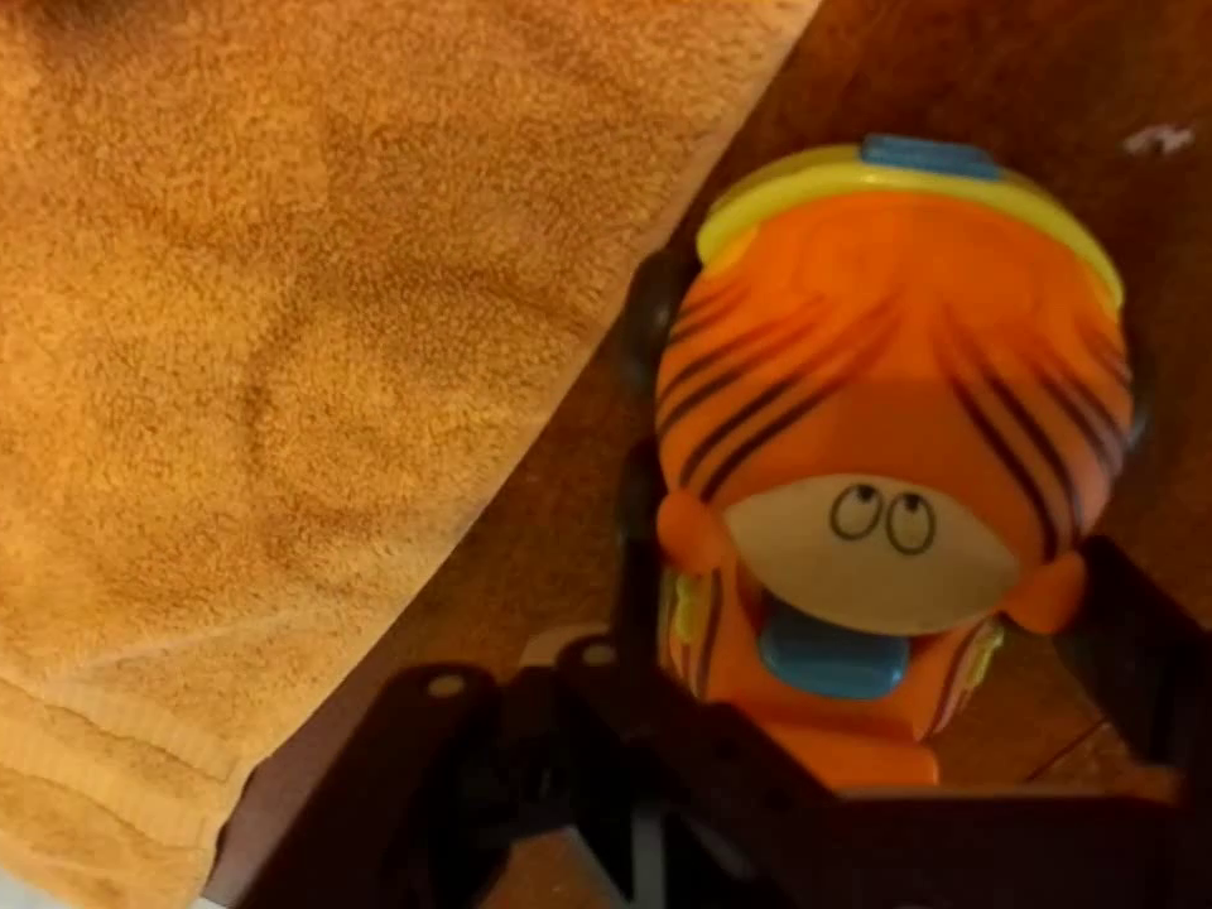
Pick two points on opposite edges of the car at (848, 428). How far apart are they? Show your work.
Real span: about 9.6 cm
Edges: (631, 285), (1083, 584)
Apparent span = sqrt((1083 - 631)^2 + (584 - 285)^2) = 542 px
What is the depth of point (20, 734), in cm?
30.1
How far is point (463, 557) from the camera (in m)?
0.258
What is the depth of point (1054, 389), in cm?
14.2
